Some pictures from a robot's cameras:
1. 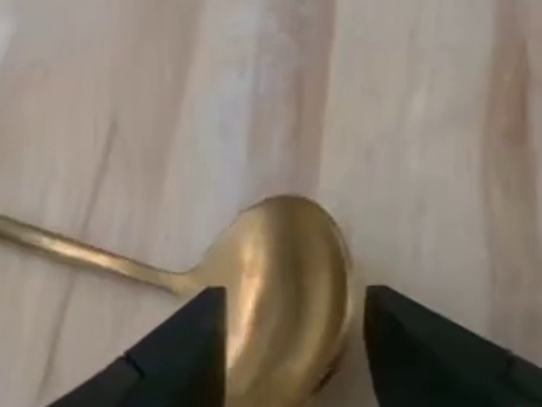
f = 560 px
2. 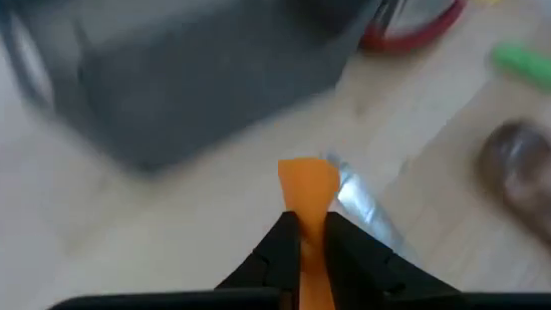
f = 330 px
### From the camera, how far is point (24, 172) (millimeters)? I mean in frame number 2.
211 mm

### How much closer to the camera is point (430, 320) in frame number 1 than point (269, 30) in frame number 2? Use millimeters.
194 mm

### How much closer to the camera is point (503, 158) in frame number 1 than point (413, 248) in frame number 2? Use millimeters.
79 mm

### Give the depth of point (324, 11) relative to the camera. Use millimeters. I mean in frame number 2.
263 mm

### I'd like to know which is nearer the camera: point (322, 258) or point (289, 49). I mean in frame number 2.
point (322, 258)

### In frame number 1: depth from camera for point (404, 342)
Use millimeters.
86 mm

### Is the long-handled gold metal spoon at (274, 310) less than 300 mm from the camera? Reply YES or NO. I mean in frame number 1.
YES

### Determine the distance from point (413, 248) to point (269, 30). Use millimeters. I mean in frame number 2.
206 mm

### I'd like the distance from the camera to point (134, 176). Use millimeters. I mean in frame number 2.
214 mm

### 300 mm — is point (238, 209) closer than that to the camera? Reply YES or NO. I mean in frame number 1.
YES

